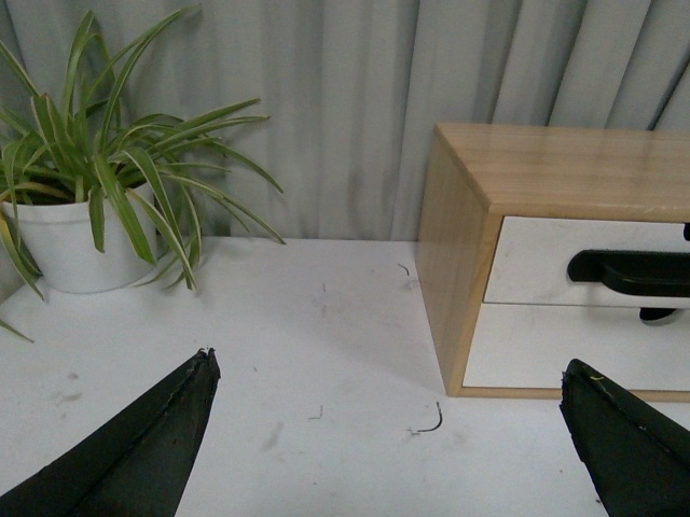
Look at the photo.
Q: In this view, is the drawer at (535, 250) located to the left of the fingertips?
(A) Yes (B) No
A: B
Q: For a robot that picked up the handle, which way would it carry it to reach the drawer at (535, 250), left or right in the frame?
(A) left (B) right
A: A
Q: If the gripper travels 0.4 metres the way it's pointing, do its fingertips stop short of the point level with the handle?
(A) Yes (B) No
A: B
